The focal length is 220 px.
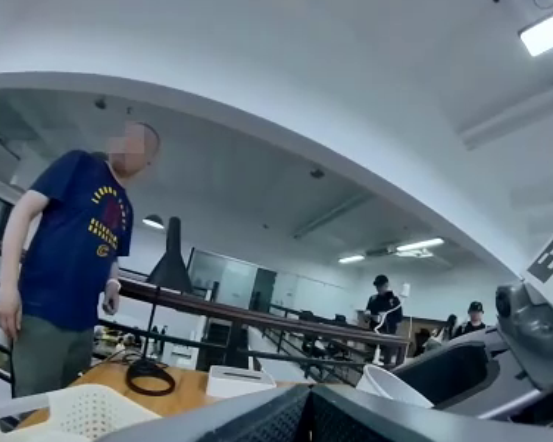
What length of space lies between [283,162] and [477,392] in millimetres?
4095

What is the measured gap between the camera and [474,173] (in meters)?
2.226

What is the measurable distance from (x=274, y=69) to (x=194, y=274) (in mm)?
5994

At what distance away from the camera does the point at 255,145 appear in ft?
12.135

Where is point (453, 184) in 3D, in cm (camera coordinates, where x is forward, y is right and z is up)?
(197.4, 185.0, 48.1)

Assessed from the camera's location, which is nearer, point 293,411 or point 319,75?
point 293,411

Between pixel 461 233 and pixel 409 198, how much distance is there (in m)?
0.854

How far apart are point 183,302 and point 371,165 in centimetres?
154.5

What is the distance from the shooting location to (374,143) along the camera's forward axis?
1696mm

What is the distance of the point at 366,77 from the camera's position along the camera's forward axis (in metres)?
1.923

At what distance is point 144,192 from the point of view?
18.174 feet

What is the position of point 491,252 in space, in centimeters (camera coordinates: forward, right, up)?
(193.2, 256.2, -23.3)

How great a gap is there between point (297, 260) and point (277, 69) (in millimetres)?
5089

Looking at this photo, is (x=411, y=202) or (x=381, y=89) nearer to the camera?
(x=411, y=202)

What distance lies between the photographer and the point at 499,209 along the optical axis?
7.483ft

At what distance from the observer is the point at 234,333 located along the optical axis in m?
1.075

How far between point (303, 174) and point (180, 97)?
3021mm

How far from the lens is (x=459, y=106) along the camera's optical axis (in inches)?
80.33

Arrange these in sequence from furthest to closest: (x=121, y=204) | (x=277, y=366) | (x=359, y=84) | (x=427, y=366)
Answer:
(x=277, y=366), (x=359, y=84), (x=121, y=204), (x=427, y=366)

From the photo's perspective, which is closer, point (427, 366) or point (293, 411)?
point (293, 411)

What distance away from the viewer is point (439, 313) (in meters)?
3.870

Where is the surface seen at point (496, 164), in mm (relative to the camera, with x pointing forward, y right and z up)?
(2244, 2928, 977)

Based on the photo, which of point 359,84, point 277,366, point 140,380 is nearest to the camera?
point 140,380
